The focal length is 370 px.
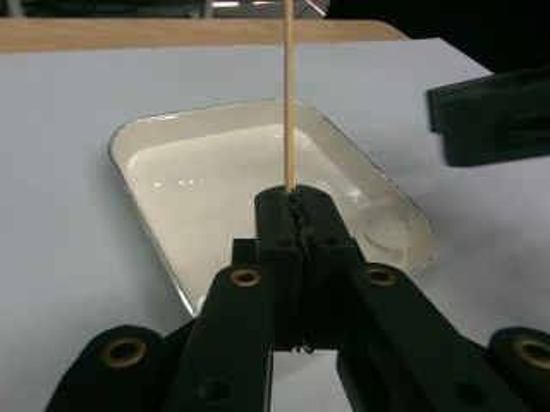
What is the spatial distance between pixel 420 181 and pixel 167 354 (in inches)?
10.15

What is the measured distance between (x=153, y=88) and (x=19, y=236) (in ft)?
0.483

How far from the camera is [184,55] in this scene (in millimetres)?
312

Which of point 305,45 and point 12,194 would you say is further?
point 305,45

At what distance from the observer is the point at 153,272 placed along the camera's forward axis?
0.570 feet

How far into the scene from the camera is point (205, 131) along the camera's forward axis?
244 millimetres

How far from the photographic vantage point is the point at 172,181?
8.37 inches

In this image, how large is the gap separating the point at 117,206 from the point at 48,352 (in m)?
0.078

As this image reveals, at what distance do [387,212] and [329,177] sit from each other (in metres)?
0.044

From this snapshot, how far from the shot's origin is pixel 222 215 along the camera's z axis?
8.12 inches

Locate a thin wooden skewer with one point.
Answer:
(289, 88)

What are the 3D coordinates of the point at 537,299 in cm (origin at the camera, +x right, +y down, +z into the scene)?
(15.8, 5.6, 23.2)

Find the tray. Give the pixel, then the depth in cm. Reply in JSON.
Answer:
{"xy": [150, 139], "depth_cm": 22.2}

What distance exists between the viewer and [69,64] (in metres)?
0.263

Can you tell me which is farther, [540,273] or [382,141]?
[382,141]

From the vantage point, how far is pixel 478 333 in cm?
20.3

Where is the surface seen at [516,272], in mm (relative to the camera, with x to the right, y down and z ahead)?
(152, 42, 243)

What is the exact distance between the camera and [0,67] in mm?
242

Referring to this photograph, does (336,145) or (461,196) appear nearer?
(336,145)
